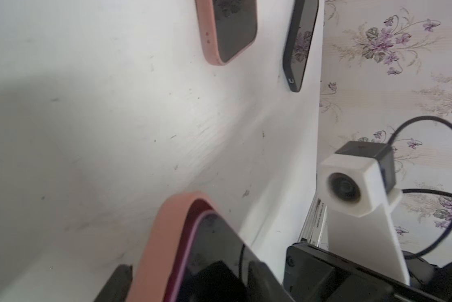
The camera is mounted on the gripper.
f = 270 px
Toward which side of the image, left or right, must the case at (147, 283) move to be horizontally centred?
right
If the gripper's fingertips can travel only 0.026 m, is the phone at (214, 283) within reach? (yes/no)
Yes
